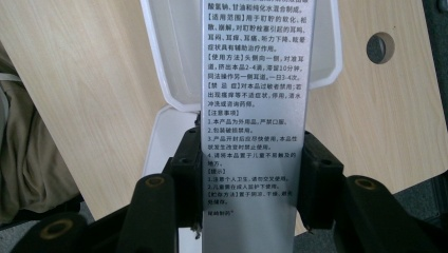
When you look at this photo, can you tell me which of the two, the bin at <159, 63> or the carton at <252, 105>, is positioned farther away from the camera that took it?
Probably the bin.
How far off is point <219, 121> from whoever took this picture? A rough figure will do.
0.08 meters or so.
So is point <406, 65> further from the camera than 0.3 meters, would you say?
yes
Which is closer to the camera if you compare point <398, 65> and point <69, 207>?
Point <398, 65> is closer.
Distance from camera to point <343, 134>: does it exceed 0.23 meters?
yes
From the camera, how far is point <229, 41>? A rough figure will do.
About 0.07 meters.
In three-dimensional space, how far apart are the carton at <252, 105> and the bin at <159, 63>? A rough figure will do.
I'd say 0.14 meters.
